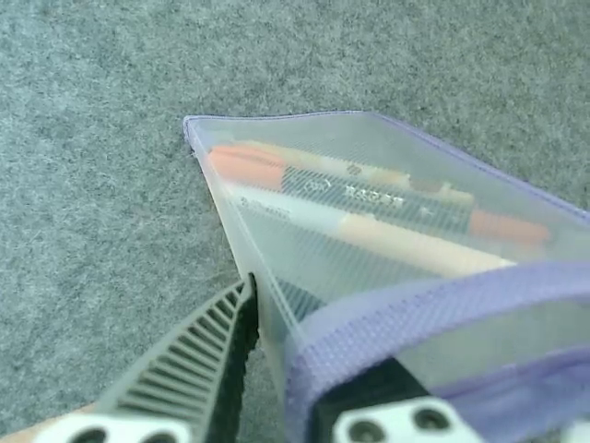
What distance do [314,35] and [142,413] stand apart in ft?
0.85

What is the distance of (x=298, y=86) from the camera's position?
0.904 ft

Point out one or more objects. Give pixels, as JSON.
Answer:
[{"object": "pouch", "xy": [387, 221]}]

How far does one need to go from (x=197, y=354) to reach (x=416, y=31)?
0.28 m

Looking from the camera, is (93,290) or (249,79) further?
(249,79)

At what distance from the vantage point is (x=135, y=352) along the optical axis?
250 millimetres

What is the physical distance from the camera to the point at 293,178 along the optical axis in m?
0.21

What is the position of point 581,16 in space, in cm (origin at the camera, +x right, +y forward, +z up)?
(23.3, 33.4, 16.6)

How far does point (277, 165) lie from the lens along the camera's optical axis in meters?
0.21

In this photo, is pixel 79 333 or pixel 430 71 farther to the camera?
pixel 430 71

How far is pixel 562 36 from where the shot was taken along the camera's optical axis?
1.080ft

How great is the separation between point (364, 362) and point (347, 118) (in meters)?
0.21

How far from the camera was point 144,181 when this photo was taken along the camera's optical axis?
9.90 inches

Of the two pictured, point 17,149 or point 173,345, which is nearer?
point 173,345

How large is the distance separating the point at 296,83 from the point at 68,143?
0.470 feet

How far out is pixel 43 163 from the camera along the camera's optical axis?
0.24m

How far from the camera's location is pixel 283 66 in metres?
0.27

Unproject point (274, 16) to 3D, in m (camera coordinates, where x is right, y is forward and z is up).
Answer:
(-0.012, 0.271, 0.132)
